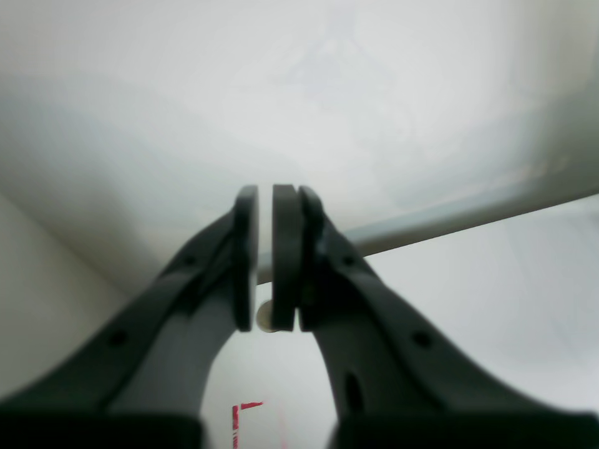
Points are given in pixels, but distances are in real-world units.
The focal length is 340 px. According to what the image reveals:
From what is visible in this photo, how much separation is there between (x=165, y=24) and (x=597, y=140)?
674mm

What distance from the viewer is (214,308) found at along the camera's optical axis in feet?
0.283

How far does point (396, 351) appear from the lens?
0.062m

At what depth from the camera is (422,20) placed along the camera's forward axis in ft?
1.344

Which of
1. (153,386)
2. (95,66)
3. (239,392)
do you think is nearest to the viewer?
(153,386)

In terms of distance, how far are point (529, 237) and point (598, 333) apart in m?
0.171

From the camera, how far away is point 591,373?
17.20 inches

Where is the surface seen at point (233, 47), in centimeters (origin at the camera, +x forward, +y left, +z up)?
(39.3, 7.9, 20.8)

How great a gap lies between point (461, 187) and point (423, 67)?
24.6 cm

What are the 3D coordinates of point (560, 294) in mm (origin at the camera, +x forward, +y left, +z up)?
(511, -373, -100)

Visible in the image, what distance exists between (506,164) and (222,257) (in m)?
0.633

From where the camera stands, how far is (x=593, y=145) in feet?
1.939

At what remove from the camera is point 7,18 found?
12.85 inches

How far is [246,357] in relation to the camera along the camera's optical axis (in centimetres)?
59.3

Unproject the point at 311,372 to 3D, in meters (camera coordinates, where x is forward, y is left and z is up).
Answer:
(0.542, -0.017, -0.237)

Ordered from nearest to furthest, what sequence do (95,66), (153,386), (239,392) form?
(153,386) < (95,66) < (239,392)

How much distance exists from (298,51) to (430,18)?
0.518 feet

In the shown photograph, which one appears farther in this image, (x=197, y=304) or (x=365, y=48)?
(x=365, y=48)

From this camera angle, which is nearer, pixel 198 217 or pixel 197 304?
pixel 197 304

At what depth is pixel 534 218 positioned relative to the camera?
60.5 cm

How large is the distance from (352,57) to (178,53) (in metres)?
0.210

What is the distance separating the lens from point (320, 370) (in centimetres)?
54.1
